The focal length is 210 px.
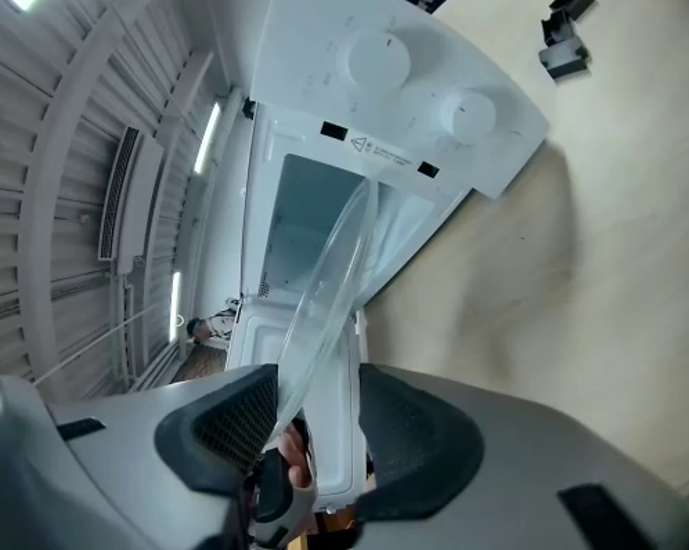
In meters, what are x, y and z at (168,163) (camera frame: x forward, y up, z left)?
(2.066, 1.537, 2.393)

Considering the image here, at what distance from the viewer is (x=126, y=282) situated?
6.076 feet

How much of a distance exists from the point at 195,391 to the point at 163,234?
3.95 metres

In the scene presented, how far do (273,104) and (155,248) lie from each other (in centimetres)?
375.1

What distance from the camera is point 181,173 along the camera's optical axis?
265.0 centimetres

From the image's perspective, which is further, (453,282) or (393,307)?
(393,307)

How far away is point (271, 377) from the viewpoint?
89mm

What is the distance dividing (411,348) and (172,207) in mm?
3990

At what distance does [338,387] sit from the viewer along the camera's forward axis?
14.37 inches

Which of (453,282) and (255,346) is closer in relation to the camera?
(453,282)

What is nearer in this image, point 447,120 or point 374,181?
point 447,120

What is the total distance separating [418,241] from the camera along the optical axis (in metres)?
0.28

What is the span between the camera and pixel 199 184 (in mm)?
3063

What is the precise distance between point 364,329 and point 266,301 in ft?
0.69

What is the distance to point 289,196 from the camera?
474 mm

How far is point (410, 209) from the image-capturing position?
0.29 metres

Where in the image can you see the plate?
(328,295)

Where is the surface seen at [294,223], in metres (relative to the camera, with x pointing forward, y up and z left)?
(0.536, 0.139, 0.133)
